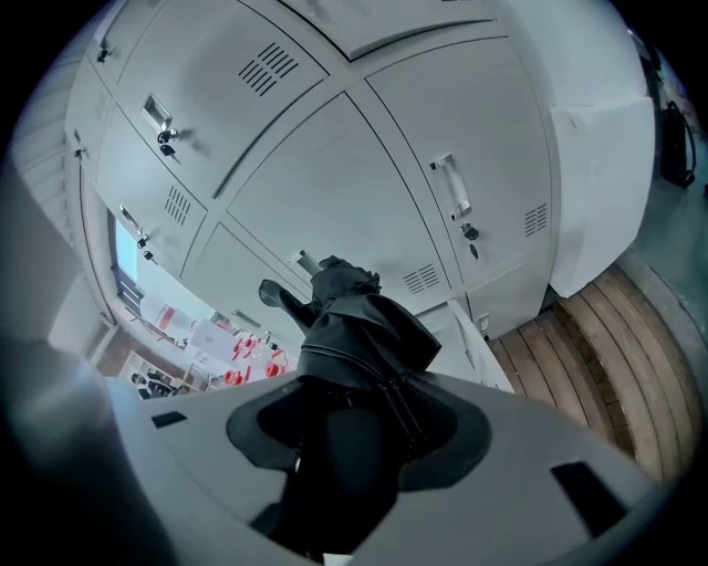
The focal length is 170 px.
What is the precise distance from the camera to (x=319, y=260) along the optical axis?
0.328 metres

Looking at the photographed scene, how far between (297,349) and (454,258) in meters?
0.573

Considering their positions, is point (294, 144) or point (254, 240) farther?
point (254, 240)

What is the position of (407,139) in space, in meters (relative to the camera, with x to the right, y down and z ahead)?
(0.077, -0.211, 0.188)

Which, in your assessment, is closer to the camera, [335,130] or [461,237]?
[335,130]

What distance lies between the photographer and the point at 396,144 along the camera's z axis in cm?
19.4

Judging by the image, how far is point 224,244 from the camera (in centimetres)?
29.7

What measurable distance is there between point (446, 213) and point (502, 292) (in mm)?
311

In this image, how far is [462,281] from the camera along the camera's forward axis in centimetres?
35.9

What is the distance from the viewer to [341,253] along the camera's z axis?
0.318 metres

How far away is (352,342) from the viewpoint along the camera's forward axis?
0.326 feet

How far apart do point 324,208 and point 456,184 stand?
8.85 inches

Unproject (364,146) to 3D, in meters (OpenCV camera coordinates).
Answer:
(0.015, -0.201, 0.198)

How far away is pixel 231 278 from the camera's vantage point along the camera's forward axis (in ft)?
1.170

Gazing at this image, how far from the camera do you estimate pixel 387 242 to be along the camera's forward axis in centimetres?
30.2

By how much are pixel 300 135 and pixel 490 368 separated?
48.9cm

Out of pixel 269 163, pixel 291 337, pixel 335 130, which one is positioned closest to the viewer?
pixel 335 130

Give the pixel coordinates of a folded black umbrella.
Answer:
(360, 326)
